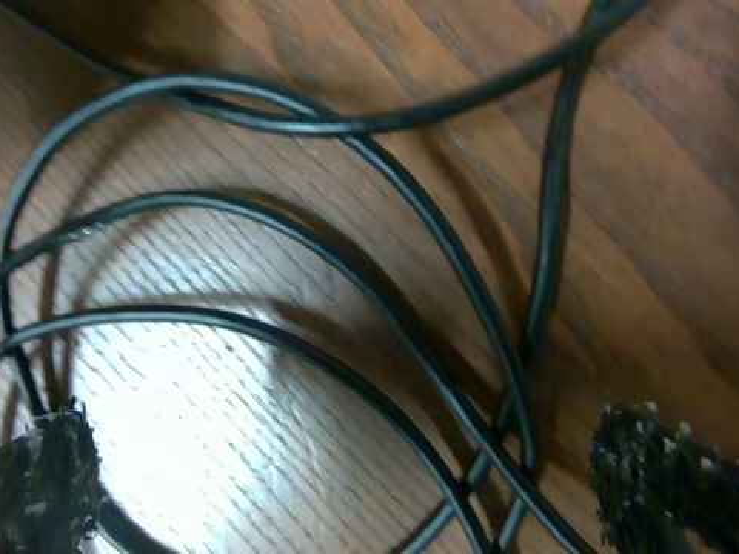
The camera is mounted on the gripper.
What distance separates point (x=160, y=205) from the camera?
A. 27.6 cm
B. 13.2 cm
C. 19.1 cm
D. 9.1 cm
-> B
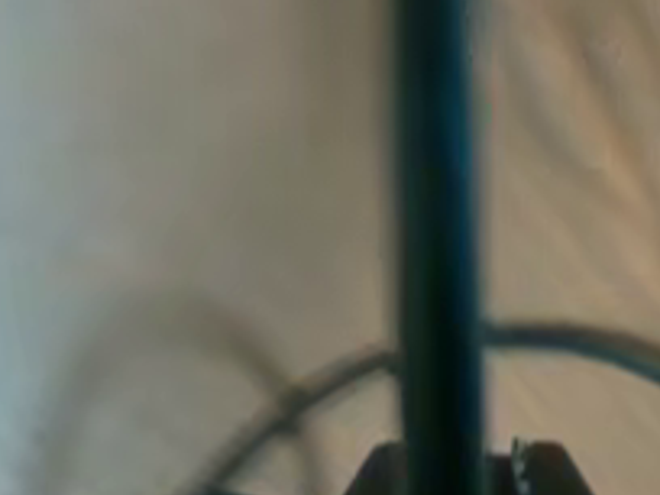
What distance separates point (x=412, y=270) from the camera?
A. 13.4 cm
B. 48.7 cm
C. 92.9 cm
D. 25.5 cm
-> D
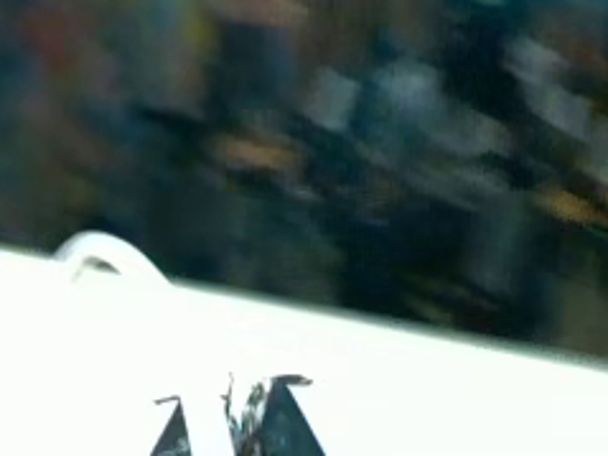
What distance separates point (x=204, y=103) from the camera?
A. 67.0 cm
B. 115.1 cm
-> A
